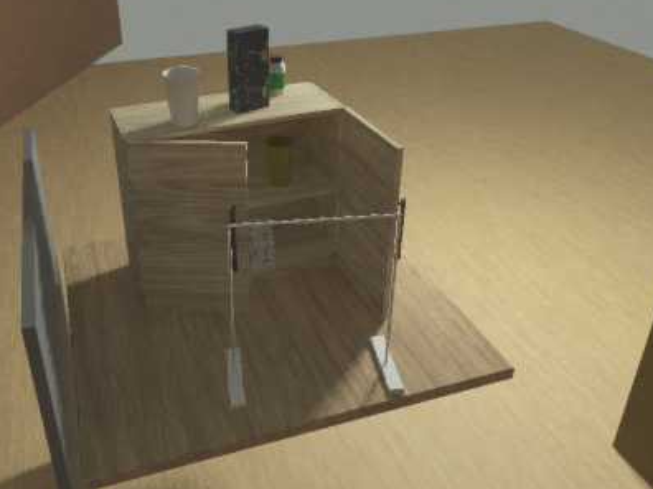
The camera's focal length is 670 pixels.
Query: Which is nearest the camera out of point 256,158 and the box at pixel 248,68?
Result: The box at pixel 248,68 is the nearer one.
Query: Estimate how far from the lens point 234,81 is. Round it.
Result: 1.4m or so.
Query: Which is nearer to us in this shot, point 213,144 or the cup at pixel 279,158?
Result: Point 213,144, it seems.
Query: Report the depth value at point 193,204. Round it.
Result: 1.4m.
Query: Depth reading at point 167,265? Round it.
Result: Approximately 1.5m.
